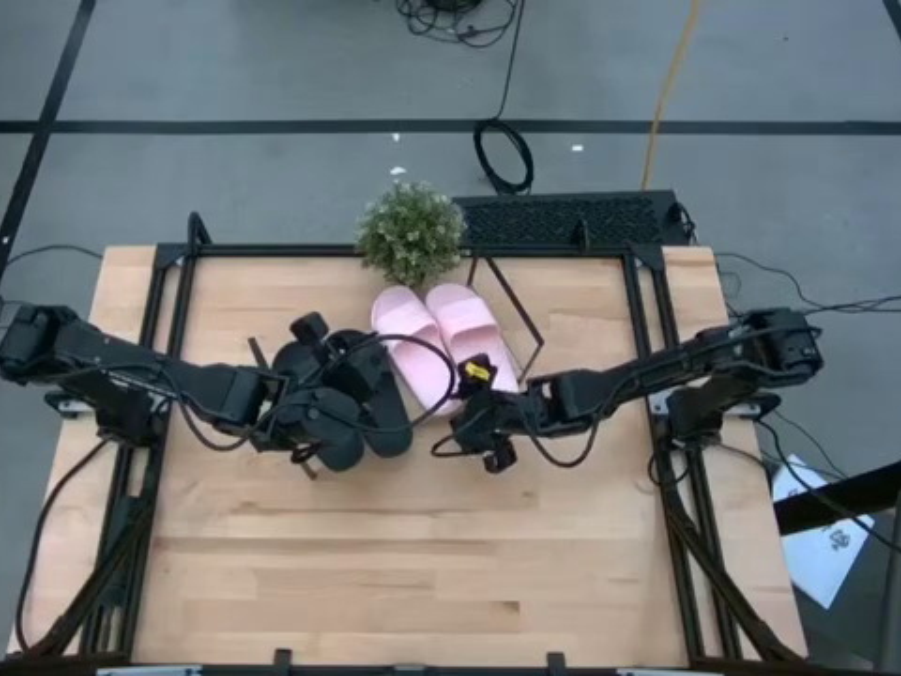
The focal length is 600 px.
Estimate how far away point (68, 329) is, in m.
0.646
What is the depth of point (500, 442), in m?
0.921
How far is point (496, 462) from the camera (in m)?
0.906
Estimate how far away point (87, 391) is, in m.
0.793
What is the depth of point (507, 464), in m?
0.920
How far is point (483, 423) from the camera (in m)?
0.782
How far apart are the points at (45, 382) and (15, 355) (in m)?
0.042
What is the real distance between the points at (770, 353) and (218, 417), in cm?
63.0
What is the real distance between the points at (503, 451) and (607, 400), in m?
0.220
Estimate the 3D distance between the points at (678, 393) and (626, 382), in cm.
22.2
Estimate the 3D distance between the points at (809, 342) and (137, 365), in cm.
74.4
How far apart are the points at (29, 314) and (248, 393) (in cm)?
27.0
